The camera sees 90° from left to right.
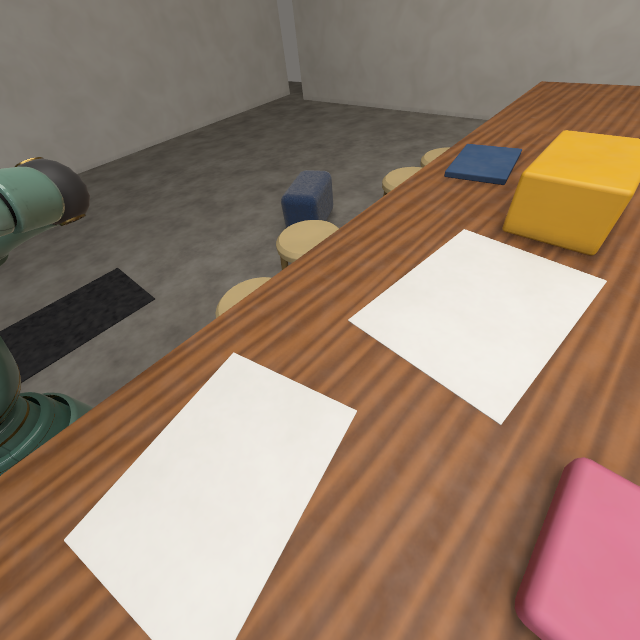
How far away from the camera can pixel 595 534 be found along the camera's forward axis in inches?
15.87

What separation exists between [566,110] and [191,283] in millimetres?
2378

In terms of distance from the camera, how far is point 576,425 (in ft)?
1.82

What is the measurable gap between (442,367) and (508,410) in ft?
0.45

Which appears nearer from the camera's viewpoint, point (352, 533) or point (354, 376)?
point (352, 533)

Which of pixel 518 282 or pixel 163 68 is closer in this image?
pixel 518 282

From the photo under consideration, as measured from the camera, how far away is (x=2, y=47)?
3141 millimetres

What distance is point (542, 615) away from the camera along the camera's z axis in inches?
14.18

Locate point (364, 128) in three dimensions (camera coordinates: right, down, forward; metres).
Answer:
(0.573, -2.466, 4.081)

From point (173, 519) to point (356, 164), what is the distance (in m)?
3.49

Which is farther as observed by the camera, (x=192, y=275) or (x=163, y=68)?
(x=163, y=68)

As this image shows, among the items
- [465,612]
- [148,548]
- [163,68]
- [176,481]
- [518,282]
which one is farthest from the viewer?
[163,68]

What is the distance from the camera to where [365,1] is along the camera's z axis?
393.9 cm

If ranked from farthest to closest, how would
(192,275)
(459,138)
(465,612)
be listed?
(459,138) > (192,275) > (465,612)

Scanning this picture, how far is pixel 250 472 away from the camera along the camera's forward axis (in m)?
0.55

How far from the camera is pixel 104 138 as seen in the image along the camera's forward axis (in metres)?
4.05

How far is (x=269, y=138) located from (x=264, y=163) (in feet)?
2.78

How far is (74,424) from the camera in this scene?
657 millimetres

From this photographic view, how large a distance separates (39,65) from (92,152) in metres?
0.88

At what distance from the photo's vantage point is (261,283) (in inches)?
56.40

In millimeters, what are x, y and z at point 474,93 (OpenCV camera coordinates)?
(1834, -2688, 3762)

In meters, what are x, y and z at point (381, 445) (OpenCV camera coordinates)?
(0.110, 0.224, 0.565)

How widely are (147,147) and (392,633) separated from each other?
18.153ft
